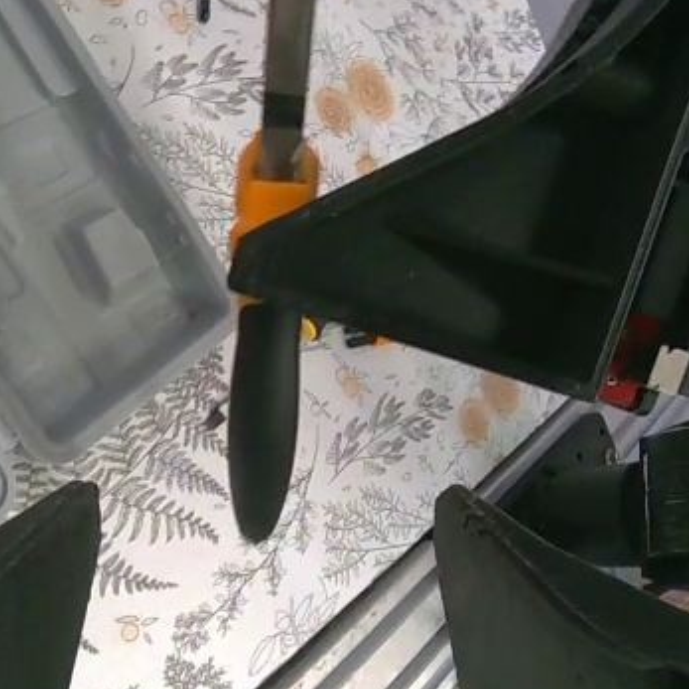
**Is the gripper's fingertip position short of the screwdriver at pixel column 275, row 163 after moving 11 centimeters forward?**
no

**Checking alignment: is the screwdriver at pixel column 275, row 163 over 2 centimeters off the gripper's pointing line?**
yes

